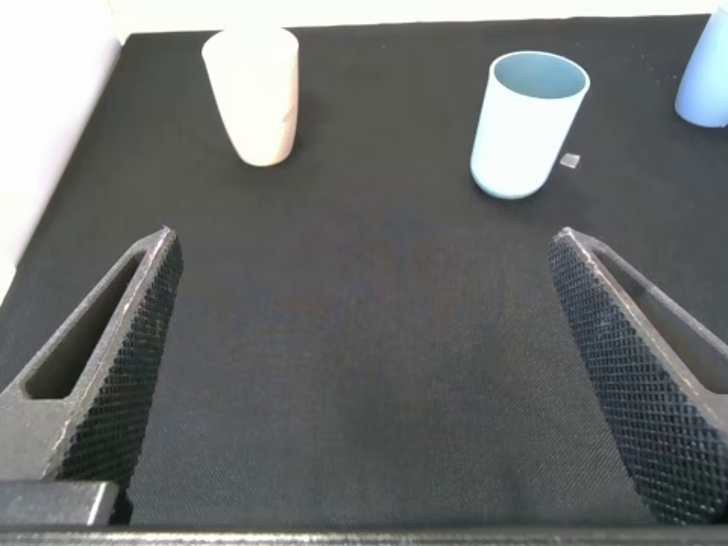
Query: Measure the teal-green cup at (527, 125) to the beige cup at (255, 96), straight line.
Result: 21.0 centimetres
Query: What's the depth of the beige cup at (255, 96) in this frame?
Result: 39.0 centimetres
Query: Find the depth of the teal-green cup at (527, 125).
Result: 36.9 centimetres
